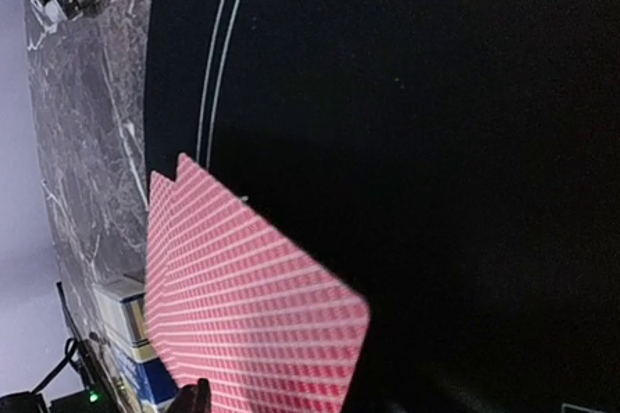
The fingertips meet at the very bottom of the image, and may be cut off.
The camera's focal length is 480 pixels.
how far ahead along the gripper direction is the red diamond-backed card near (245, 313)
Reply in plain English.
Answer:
Moving straight along its axis, the tool tip reaches the level of the red diamond-backed card near (245, 313) after 0.018 m.
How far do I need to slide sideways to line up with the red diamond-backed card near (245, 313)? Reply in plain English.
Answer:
Centering the tool tip on the red diamond-backed card near (245, 313) calls for a sideways translation of 0.006 m to the left.
